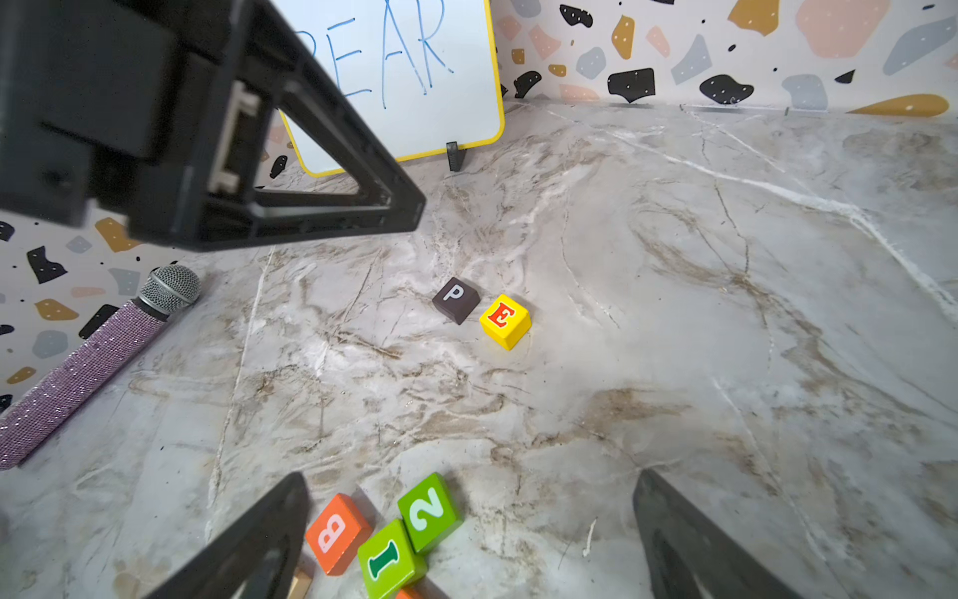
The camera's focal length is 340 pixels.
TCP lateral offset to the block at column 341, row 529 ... Left 0.08 m.
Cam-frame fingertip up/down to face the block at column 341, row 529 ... Down.
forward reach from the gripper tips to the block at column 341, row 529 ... 0.06 m.
